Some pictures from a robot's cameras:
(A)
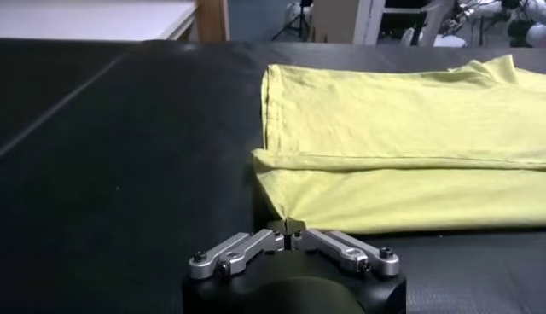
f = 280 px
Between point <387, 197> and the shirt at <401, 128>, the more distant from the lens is the shirt at <401, 128>.
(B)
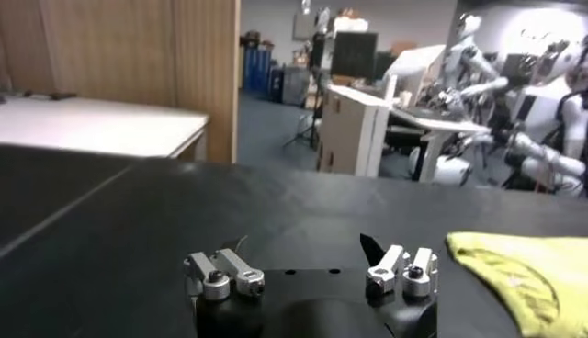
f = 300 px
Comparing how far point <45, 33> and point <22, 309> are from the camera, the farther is point <45, 33>.
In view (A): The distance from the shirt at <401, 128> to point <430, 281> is 198 mm.
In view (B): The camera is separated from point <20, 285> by 294 mm.
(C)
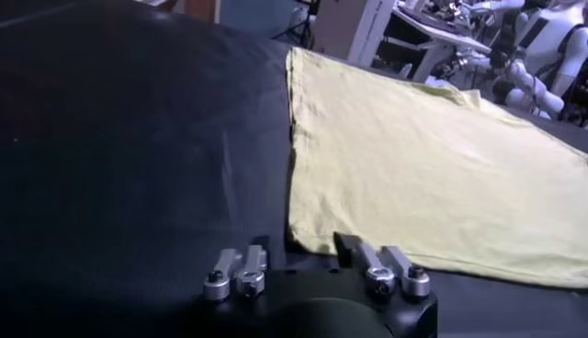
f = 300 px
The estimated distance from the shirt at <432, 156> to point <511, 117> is 370 mm.
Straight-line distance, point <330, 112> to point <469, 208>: 216 mm.
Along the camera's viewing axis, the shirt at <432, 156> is 416 mm out.
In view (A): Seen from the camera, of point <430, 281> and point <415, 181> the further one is point <415, 181>.
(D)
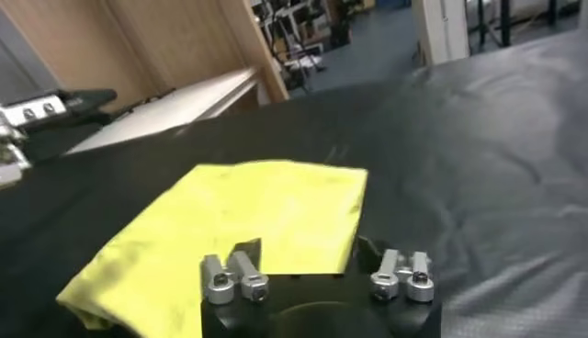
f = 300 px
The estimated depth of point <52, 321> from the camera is 217 mm.
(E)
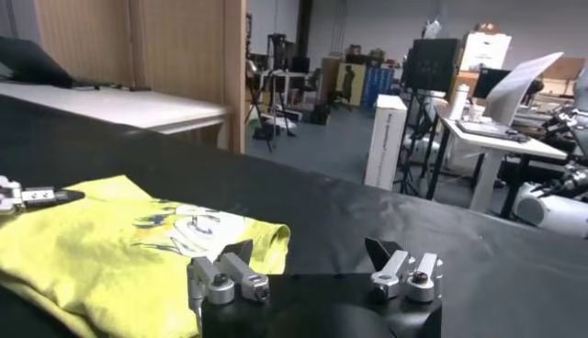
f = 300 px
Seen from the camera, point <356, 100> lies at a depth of 6182 mm.
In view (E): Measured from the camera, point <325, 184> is 607 mm away.
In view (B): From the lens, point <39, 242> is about 357 mm away.
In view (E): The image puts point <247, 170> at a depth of 629 mm.
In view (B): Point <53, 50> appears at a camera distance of 1094 mm.
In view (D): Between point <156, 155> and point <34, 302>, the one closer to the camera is point <34, 302>.
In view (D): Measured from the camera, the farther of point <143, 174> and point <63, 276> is point <143, 174>.
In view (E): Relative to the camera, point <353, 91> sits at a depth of 6133 mm.
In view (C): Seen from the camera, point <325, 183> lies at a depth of 312 mm.
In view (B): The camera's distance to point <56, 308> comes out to 277 mm.
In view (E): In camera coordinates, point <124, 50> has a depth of 1983 mm.
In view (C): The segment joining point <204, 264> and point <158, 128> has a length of 164 mm.
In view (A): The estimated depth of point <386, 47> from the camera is 609 mm.
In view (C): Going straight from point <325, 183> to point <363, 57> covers 1097 mm.
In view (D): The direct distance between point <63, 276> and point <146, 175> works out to 178 mm.
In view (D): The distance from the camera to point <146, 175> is 413 mm.
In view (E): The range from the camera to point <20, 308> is 268 mm.
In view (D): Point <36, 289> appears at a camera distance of 246 mm.
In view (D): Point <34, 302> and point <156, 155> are 271 mm apart.
